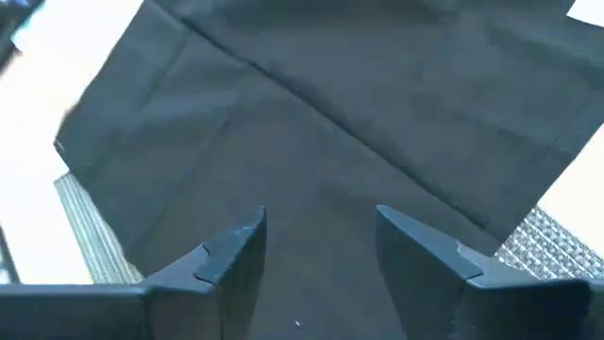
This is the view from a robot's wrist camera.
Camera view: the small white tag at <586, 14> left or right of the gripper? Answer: right
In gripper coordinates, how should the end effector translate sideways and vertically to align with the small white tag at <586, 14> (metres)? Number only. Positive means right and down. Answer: [0.180, -0.081]
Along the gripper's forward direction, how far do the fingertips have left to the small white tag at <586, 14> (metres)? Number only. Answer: 0.132
